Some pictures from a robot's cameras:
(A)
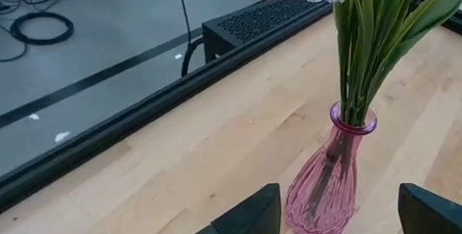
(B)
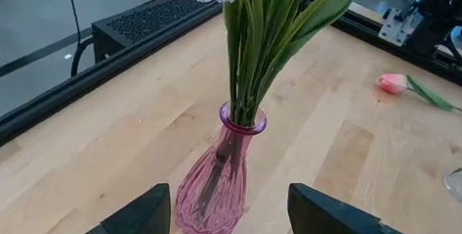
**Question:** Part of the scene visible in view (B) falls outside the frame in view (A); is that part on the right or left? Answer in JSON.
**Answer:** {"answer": "right"}

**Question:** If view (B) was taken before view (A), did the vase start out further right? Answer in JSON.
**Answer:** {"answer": "no"}

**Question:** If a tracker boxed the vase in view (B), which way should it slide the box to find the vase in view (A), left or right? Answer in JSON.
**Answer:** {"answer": "right"}

